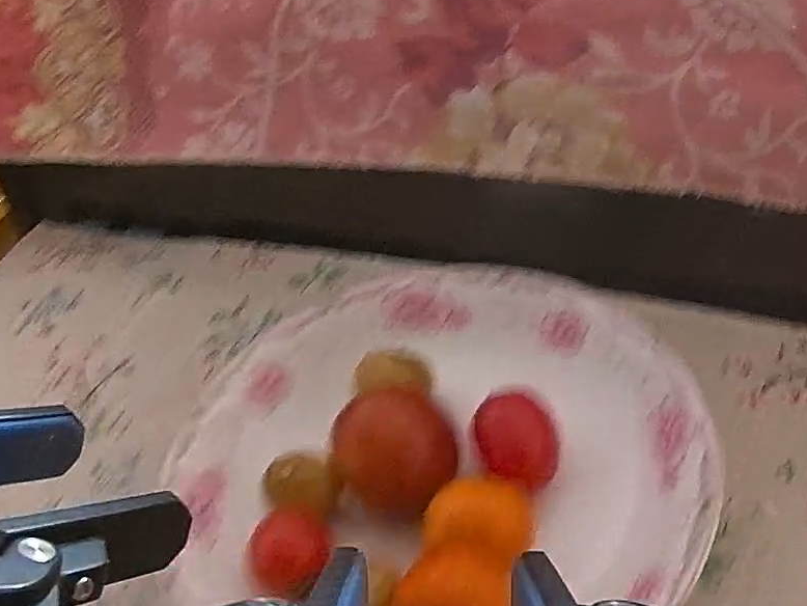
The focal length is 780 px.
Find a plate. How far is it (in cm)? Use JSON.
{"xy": [627, 514], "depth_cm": 23.7}
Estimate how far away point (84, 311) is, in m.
0.371
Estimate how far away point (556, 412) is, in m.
0.270
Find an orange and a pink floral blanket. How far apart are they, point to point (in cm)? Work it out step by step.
Orange: pixel (477, 510), depth ≈ 21.9 cm
Pink floral blanket: pixel (454, 18), depth ≈ 28.0 cm
Offset across the image ≈ 18.1 cm
Depth offset = 28.0 - 21.9 = 6.1 cm
Straight-line distance = √(offset across the image² + depth offset²) = √(18.1² + 6.1²) = 19.1 cm
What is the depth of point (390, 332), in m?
0.298
